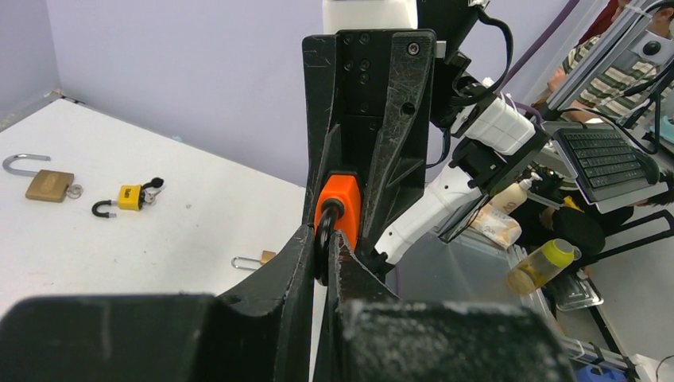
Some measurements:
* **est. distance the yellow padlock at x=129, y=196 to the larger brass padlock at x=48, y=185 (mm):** 129
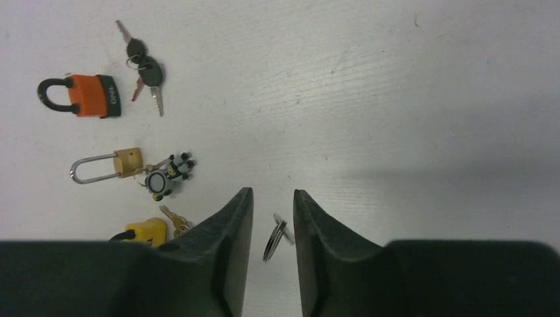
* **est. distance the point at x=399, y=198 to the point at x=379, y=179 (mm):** 21
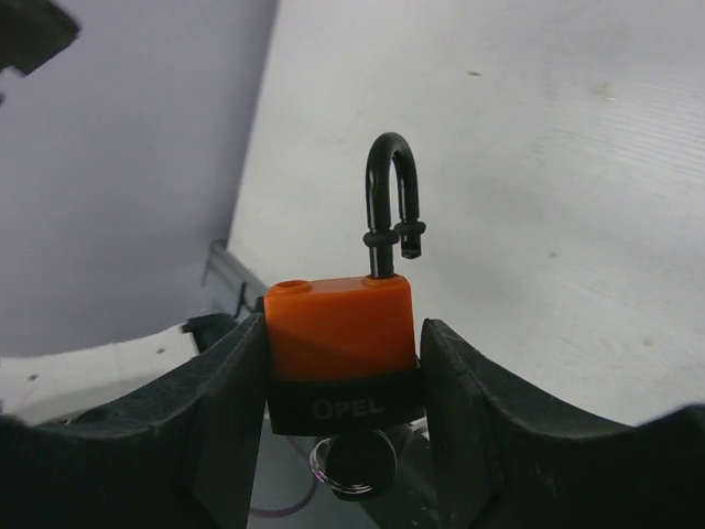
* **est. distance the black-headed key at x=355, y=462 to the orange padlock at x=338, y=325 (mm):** 39
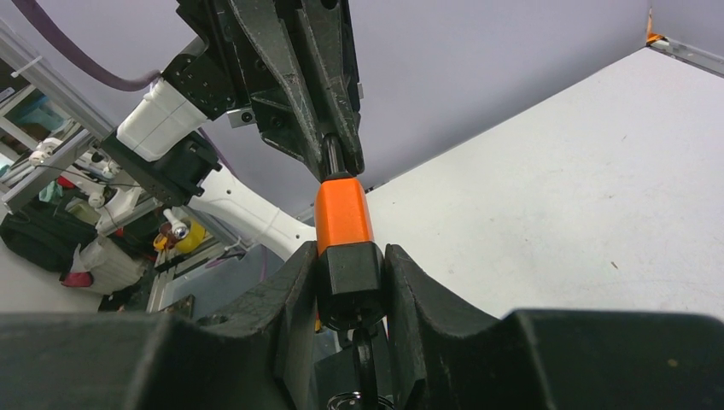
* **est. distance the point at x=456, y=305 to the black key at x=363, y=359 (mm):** 39
